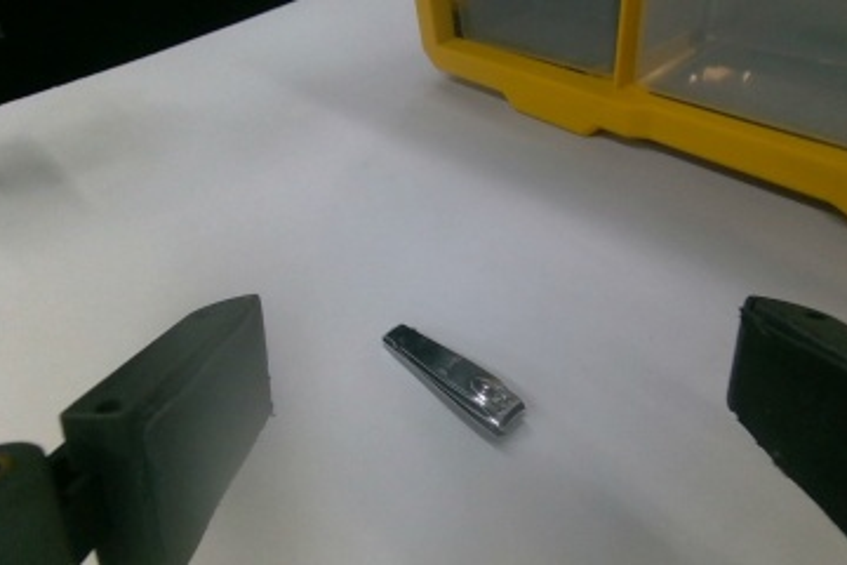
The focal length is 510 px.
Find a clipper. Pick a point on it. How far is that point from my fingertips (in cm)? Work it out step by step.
Where the fingertips would meet: pixel (491, 311), depth ~ 11.2 cm
Clipper: pixel (452, 380), depth ~ 15.8 cm
Ahead = object depth - fingertip depth = 15.8 - 11.2 = 4.6 cm
Right of the fingertips ~ -0.8 cm
Down from the fingertips ~ 2.4 cm
Distance = sqrt(ahead**2 + right**2 + down**2) = sqrt(4.6**2 + (-0.8)**2 + 2.4**2) = 5.2 cm
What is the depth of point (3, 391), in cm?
19.0
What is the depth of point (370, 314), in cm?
19.3
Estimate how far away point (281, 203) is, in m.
0.253
